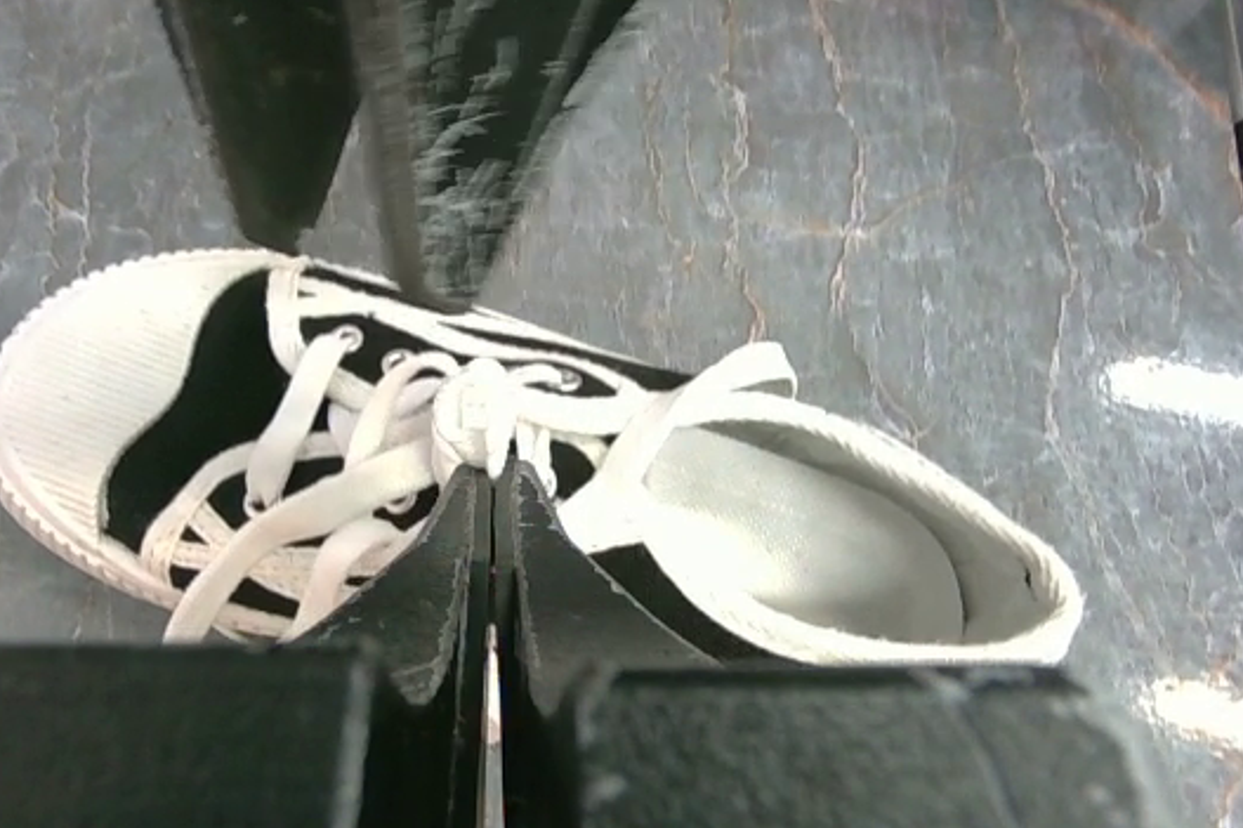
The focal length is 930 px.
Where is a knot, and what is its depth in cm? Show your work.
Position in the image: (475, 414)
Endpoints: (432, 422), (515, 422)
Apparent size = 515 - 432 = 83 px
Real size: about 1.5 cm
Distance = focal length * real size / apparent size = 930 * 1.5 / 83 = 16.8 cm
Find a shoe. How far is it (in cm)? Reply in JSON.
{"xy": [222, 430], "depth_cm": 20.7}
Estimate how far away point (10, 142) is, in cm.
28.4
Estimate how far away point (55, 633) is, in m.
0.228
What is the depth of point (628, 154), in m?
0.302
